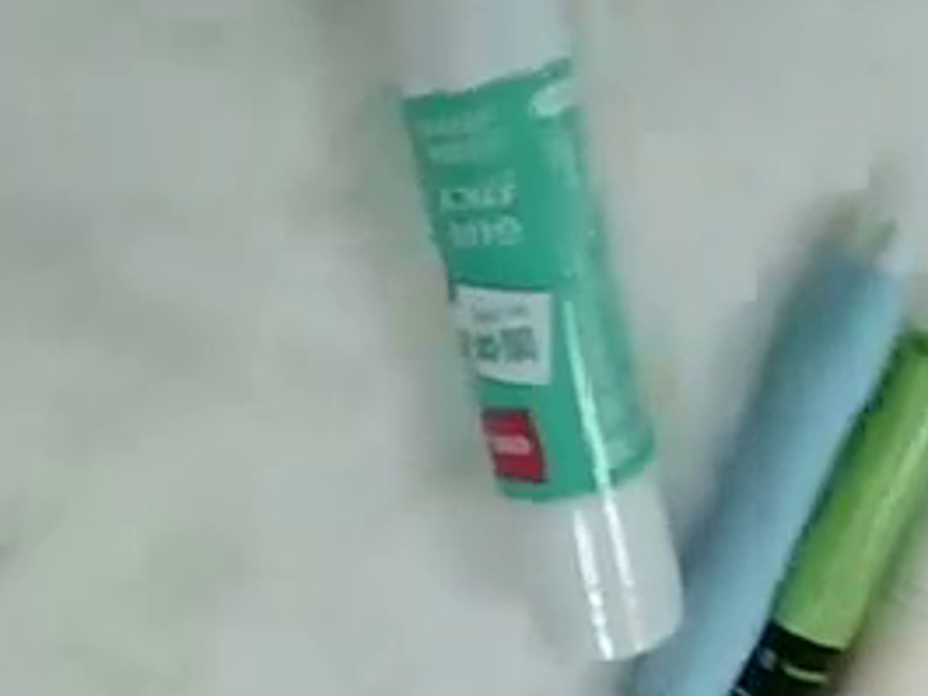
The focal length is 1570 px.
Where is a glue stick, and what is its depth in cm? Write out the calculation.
Position in the image: (492, 117)
Edges: (457, 326), (614, 292)
Apparent span = sqrt((614 - 457)^2 + (326 - 292)^2) = 161 px
Physical span ≈ 1.9 cm
Distance = focal length * physical span / apparent span = 1570 * 1.9 / 161 = 18.5 cm
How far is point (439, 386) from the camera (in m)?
0.20
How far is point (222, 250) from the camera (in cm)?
19.0
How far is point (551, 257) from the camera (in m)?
0.18
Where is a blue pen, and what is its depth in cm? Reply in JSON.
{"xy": [828, 354], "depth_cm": 19.7}
